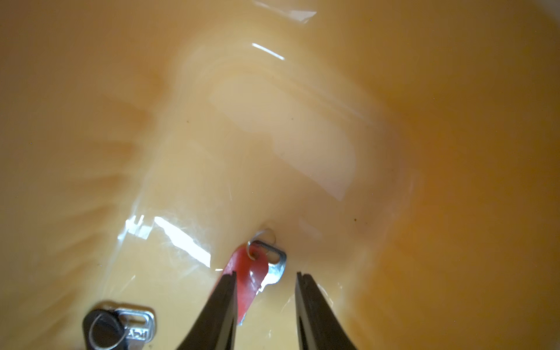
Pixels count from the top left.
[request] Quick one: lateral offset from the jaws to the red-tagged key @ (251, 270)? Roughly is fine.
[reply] 1 cm left
